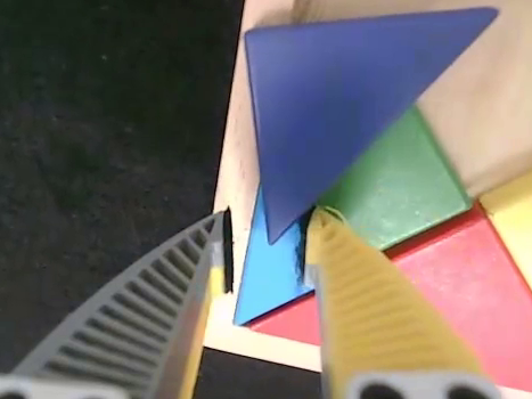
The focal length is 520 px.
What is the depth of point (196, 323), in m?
0.100
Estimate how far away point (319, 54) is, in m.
0.104
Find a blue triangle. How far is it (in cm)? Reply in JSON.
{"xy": [333, 83], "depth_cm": 10.7}
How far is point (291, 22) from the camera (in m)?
0.107
